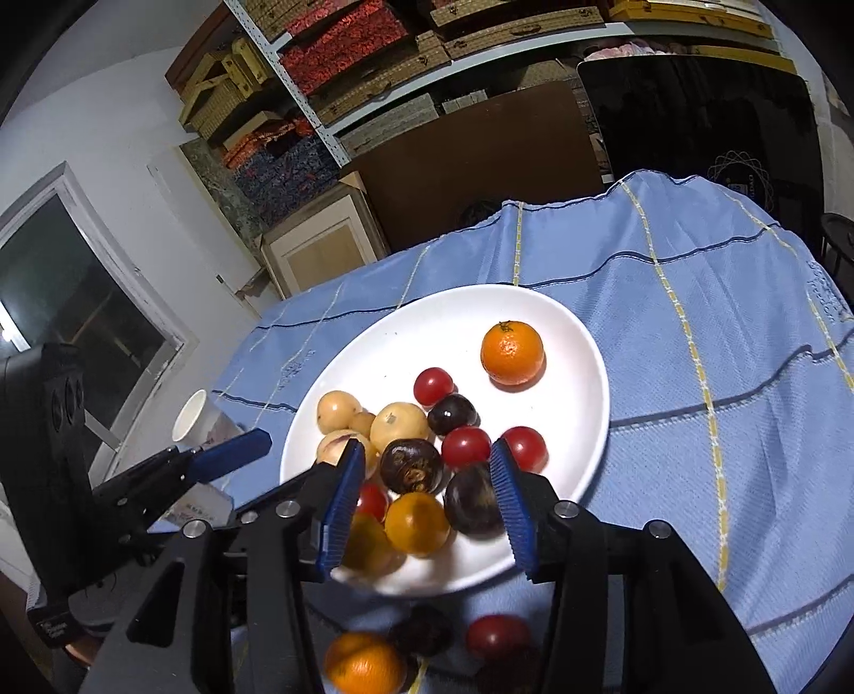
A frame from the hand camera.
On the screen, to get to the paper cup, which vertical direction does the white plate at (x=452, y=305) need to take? down
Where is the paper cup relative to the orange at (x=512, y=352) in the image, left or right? left
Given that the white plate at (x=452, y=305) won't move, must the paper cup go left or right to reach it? right
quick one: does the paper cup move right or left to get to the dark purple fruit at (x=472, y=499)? right
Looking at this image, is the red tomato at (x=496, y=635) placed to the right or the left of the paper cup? right
